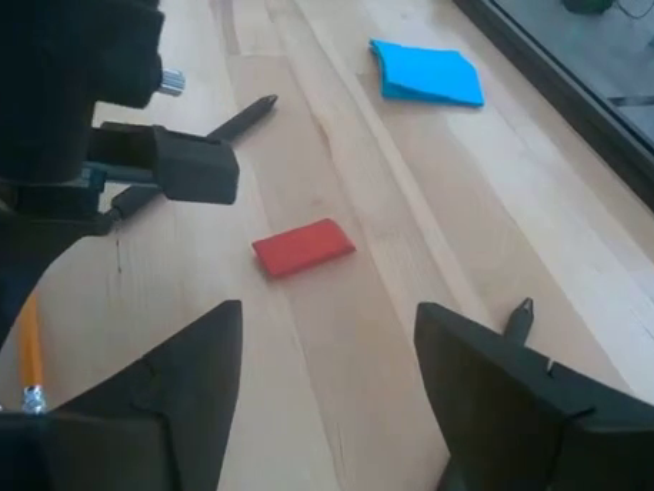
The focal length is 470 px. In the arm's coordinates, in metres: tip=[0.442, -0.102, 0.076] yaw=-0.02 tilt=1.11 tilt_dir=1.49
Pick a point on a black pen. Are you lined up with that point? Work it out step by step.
Black pen: pixel (237, 117)
Where the gripper would land if lowered straight down: (287, 459)
Error right in the image ~ -0.034 m
Error up in the image ~ 0.190 m
Image right, in the arm's axes = (cos(yaw), sin(yaw)) = (cos(-0.02), sin(-0.02)) = (1.000, -0.020)
Image up, in the arm's axes = (-sin(yaw), cos(yaw)) = (0.020, 1.000)
Move = error right * image right + error up * image up = -0.034 * (1.000, -0.020) + 0.190 * (0.020, 1.000) = (-0.030, 0.191) m
Goal = tip + move = (0.442, -0.102) + (-0.030, 0.191) = (0.412, 0.089) m
Length of the move = sqrt((-0.030)**2 + 0.191**2) = 0.193 m
Lined up (within 0.02 m)? 0.193 >= 0.02, so no
